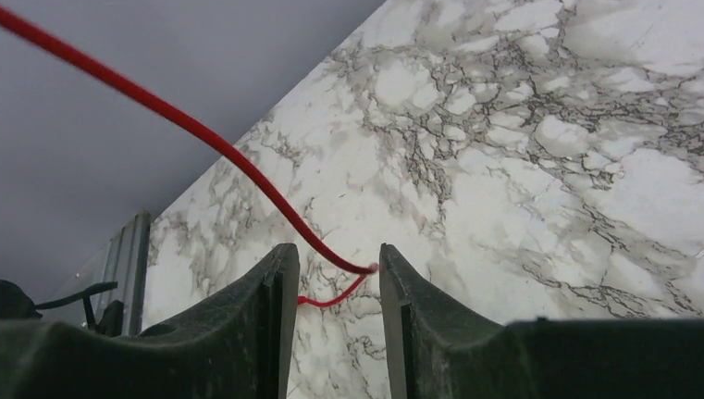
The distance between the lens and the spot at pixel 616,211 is 19 centimeters.
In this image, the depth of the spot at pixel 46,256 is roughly 60 centimeters.
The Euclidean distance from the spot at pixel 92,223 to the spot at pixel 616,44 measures 67 centimeters.
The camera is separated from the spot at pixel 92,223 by 60 centimeters.
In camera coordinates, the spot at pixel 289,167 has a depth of 42 centimeters.
